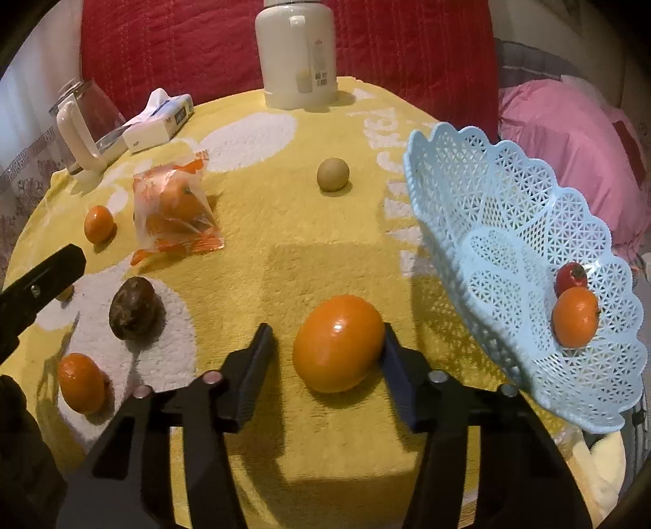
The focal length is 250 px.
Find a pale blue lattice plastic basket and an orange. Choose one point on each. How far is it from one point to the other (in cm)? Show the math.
Pale blue lattice plastic basket: pixel (500, 226), depth ≈ 16.2 cm
Orange: pixel (340, 340), depth ≈ 9.3 cm
Difference in the image plane ≈ 14.8 cm
Depth difference = 16.2 - 9.3 = 6.9 cm
Straight-line distance = sqrt(difference in the image plane^2 + depth difference^2) = sqrt(14.8^2 + 6.9^2) = 16.3 cm
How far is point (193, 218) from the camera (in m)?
0.160
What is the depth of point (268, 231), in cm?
17.3
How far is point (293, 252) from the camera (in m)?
0.160
